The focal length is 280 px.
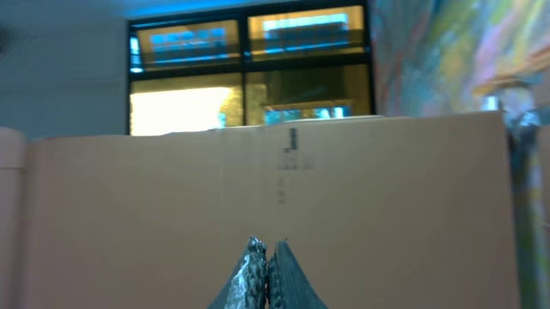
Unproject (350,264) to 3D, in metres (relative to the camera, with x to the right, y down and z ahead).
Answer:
(0.222, 0.319, 0.793)

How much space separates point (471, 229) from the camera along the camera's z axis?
2.483 feet

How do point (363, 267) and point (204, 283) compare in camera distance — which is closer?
point (363, 267)

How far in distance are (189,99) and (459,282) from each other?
3124mm

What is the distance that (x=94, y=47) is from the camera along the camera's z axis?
10.631 feet

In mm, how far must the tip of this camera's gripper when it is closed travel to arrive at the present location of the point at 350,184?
769

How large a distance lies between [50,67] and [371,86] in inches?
147.65

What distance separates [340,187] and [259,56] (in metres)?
2.72

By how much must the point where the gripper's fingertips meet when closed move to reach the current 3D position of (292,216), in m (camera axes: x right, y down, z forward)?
(0.061, 0.156, 0.743)

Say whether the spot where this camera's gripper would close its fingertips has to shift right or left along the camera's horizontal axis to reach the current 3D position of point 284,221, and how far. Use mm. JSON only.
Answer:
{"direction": "right", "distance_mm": 38}

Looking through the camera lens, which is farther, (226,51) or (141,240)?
(226,51)

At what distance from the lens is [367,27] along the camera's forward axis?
121.33 inches

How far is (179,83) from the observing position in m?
3.32

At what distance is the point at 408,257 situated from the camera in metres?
0.77

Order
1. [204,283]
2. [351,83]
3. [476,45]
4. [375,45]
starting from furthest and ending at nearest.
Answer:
[351,83], [375,45], [476,45], [204,283]

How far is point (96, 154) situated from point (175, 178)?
12.50 inches

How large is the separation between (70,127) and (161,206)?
307.4 cm

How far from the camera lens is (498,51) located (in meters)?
0.86

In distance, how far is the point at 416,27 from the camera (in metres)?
1.58

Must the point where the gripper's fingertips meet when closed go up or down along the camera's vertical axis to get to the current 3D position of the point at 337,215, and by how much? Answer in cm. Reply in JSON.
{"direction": "down", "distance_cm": 15.0}

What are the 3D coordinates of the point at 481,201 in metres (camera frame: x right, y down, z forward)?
(0.577, 0.133, 0.761)

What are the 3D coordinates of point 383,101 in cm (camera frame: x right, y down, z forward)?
(92.8, -43.0, 232.0)

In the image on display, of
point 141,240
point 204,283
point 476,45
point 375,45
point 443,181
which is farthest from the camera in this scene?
point 375,45

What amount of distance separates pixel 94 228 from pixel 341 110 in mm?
2653

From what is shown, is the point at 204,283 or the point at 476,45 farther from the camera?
the point at 476,45

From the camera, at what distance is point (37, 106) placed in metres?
3.27

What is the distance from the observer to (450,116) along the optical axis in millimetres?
797
